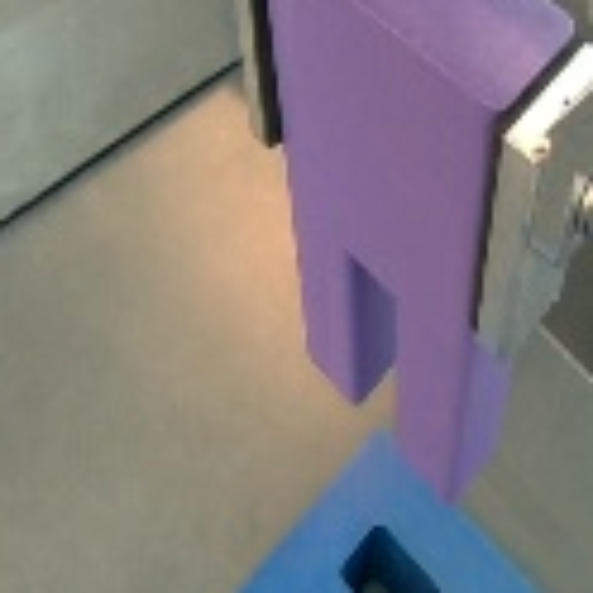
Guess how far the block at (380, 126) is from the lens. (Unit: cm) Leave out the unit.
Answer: 13.0
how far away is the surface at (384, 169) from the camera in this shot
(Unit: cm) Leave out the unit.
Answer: 13.5
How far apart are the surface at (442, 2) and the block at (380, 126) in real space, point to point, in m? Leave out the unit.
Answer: 0.019
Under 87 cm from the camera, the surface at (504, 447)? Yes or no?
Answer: yes
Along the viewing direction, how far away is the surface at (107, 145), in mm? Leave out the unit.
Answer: 545
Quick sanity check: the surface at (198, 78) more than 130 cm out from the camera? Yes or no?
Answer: no
